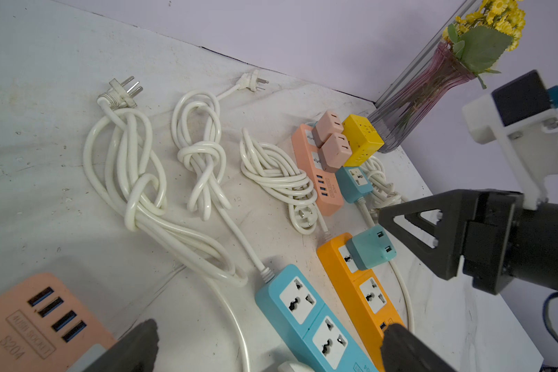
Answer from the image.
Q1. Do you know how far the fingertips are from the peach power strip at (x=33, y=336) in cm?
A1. 16.1 centimetres

